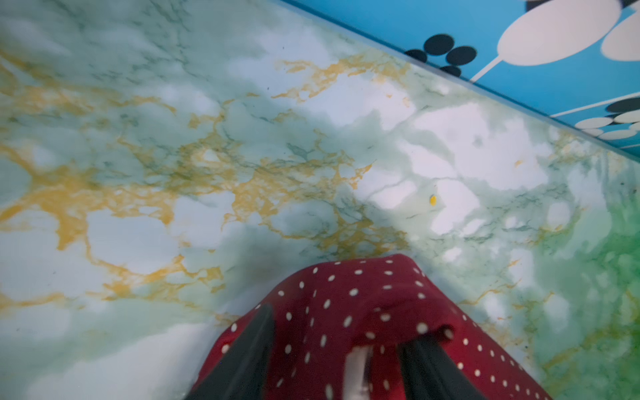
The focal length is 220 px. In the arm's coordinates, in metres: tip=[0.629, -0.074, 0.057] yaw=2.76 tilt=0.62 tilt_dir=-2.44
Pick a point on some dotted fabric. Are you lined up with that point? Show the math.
Dotted fabric: pixel (343, 304)
Spot straight below the gripper: (329, 315)
Gap right in the image ≈ 0.001 m
Gap up in the image ≈ 0.009 m
Image right, in the arm's axes = (cos(yaw), sin(yaw)) = (cos(2.76), sin(2.76)) = (-0.928, 0.372)
Image up, in the arm's axes = (-sin(yaw), cos(yaw)) = (-0.372, -0.928)
Move = gap right × image right + gap up × image up = 0.001 × (-0.928, 0.372) + 0.009 × (-0.372, -0.928) = (-0.004, -0.008) m
Goal = tip + move = (0.629, -0.074) + (-0.004, -0.008) = (0.625, -0.082) m
Distance to move = √((-0.004)² + (-0.008)²) = 0.009 m
Lined up (within 0.02 m)? 0.009 < 0.02, so yes
